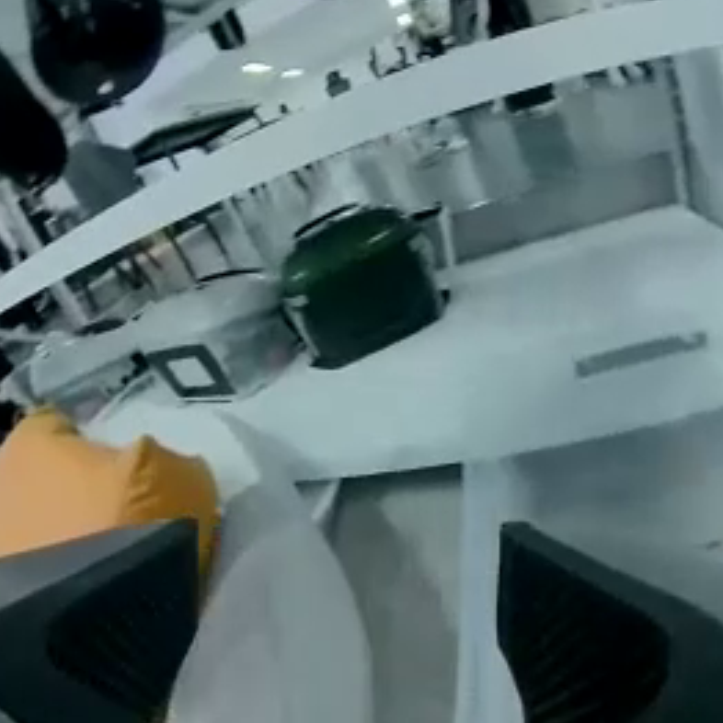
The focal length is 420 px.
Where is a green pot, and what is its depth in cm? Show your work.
Position in the image: (360, 282)
Endpoints: (285, 313), (423, 249)
Apparent size = sqrt((423 - 285)**2 + (313 - 249)**2) = 152 px
Actual size ~ 28.4 cm
Distance = focal length * actual size / apparent size = 420 * 28.4 / 152 = 78.5 cm
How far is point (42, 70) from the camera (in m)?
0.343
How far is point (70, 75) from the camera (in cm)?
35.5
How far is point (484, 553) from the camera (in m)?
0.536
